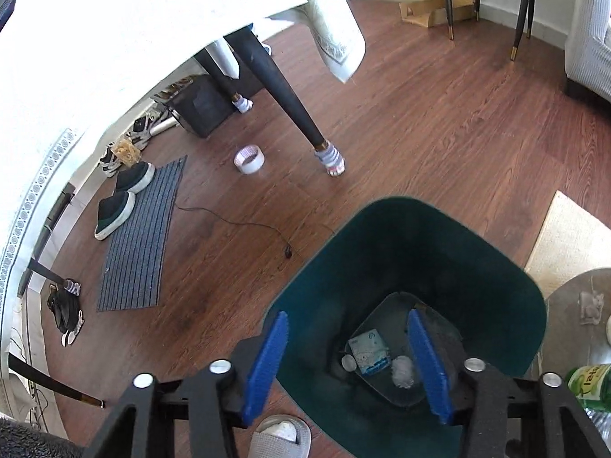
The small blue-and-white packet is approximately 0.059 m in width.
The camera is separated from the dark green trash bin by 0.243 m.
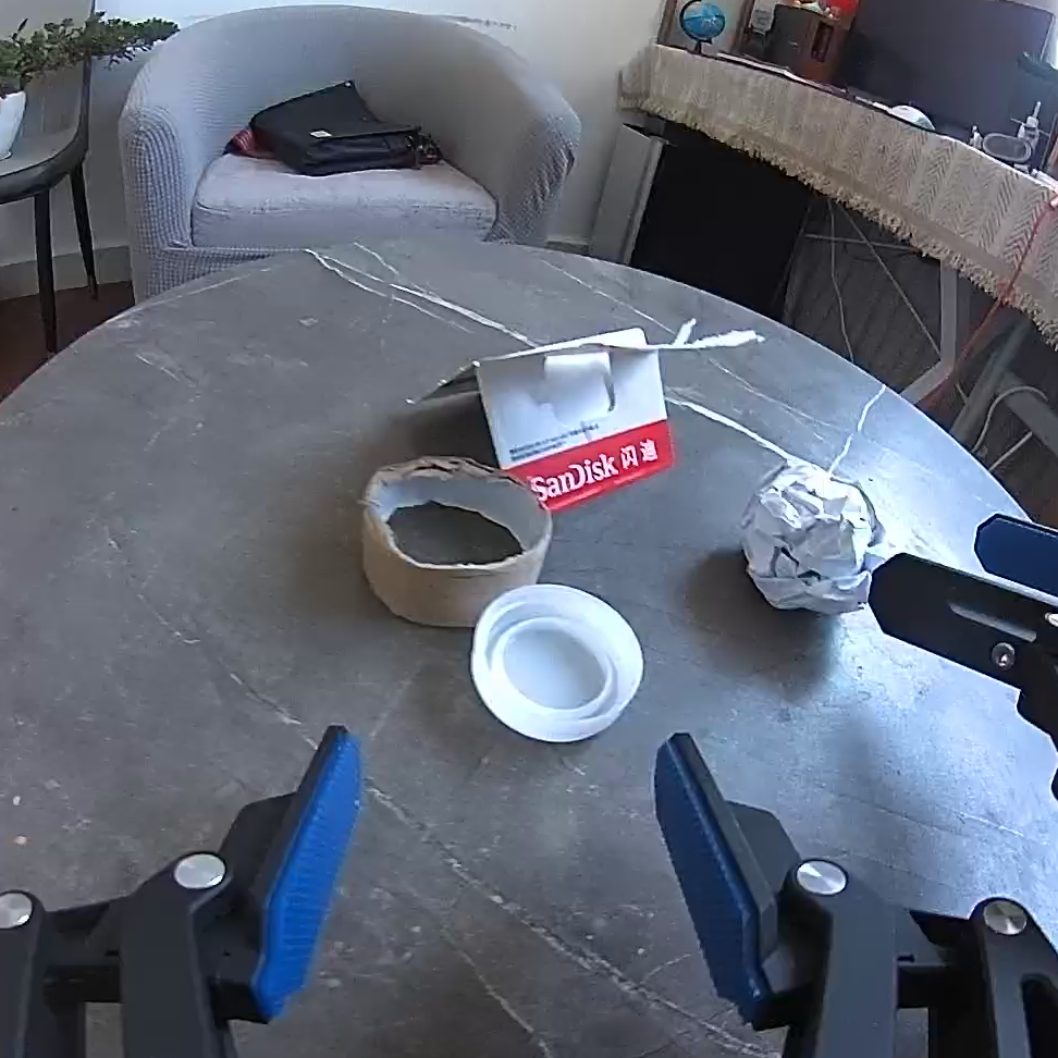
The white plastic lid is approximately 0.041 m in width.
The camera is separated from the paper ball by 0.174 m.
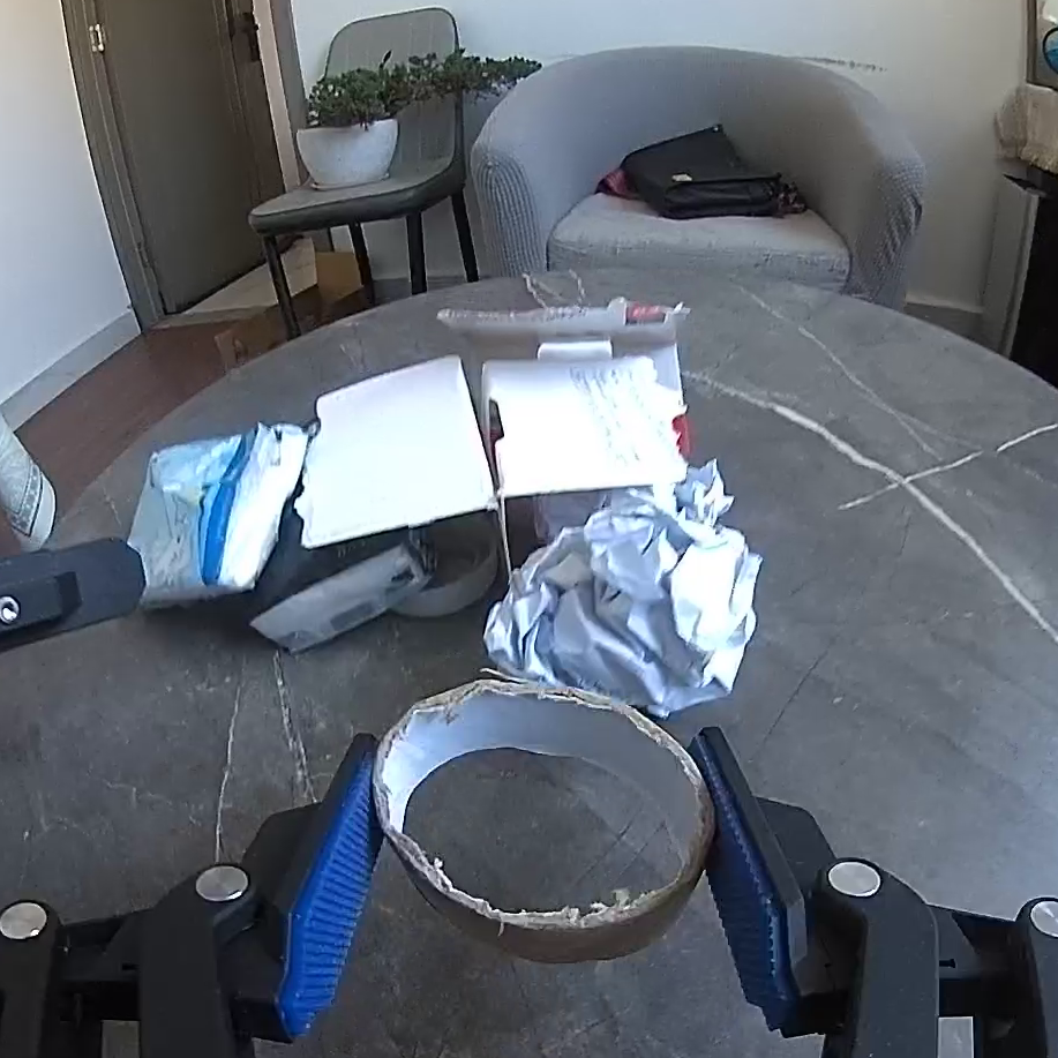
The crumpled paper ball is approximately 0.061 m in width.
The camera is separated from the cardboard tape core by 0.148 m.
